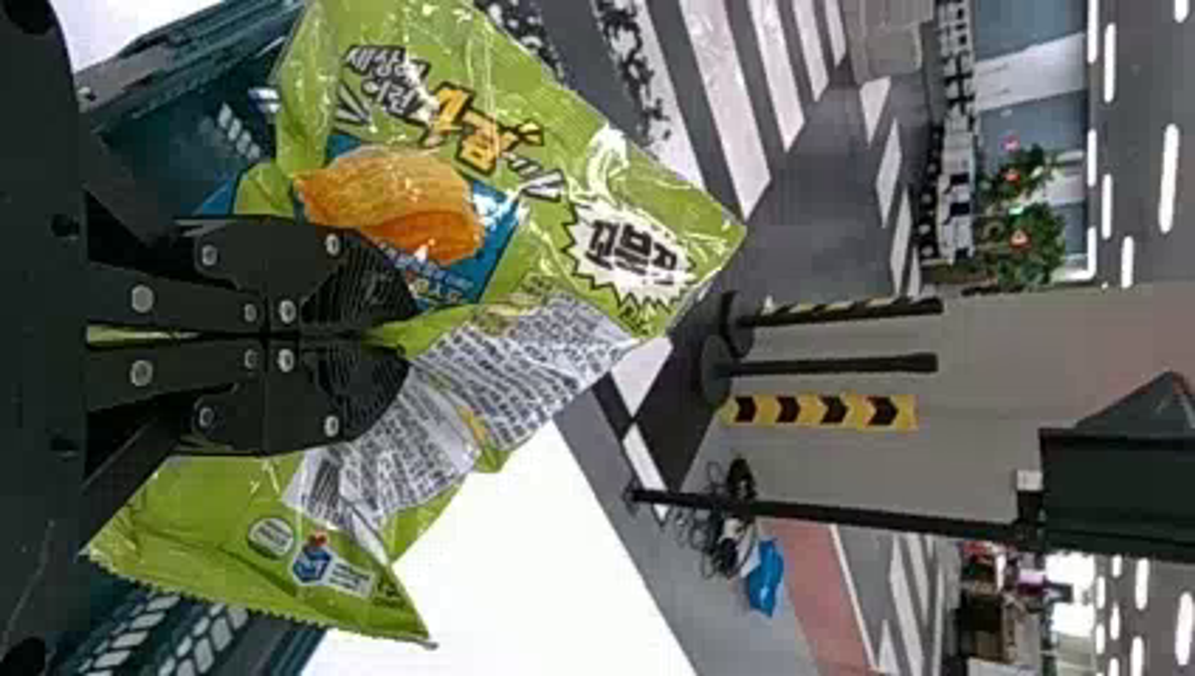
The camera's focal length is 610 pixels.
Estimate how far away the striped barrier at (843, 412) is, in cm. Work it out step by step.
Physical size ≈ 77.3 cm
Opposite edges: (722, 412), (914, 412)
Apparent size = 914 − 722 = 192 px
Depth = focal length × physical size / apparent size = 610 × 77.3 / 192 = 245.6 cm
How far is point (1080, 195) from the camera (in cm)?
1086.8
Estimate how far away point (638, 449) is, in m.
2.186
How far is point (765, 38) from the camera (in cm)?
356.8
